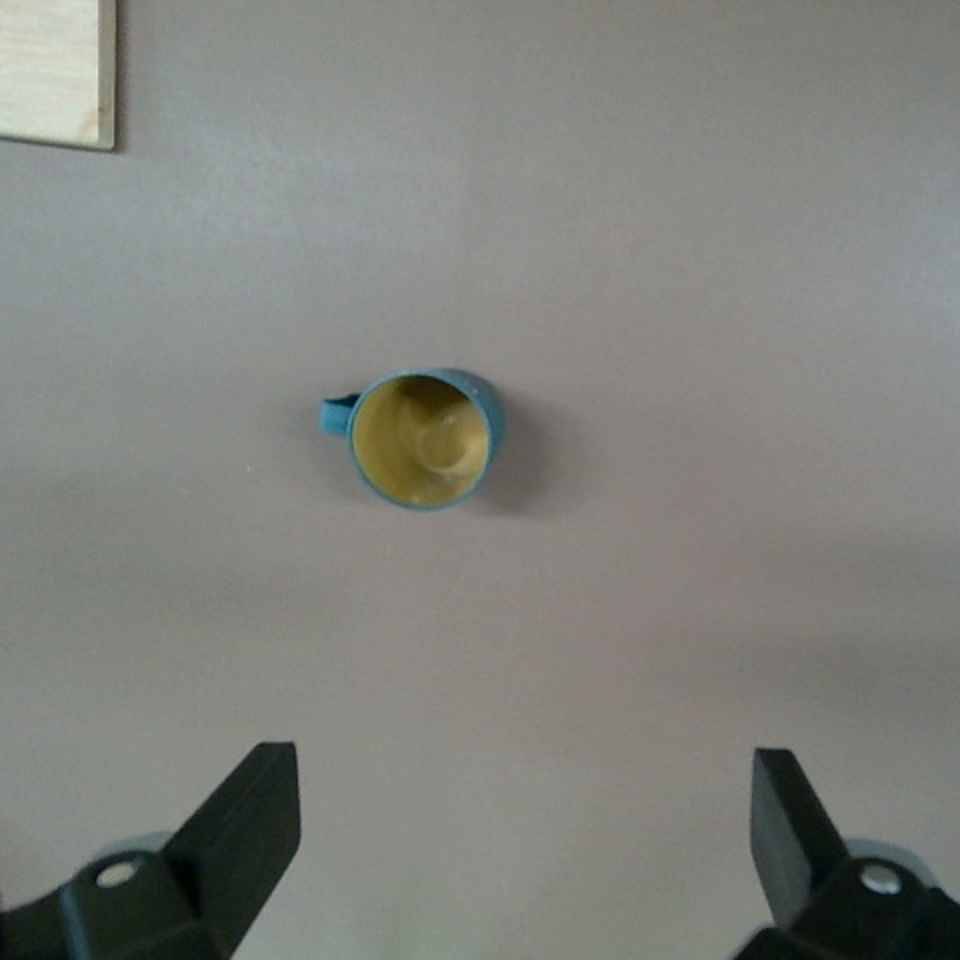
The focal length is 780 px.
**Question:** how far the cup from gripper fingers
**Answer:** Approx. 397 mm.

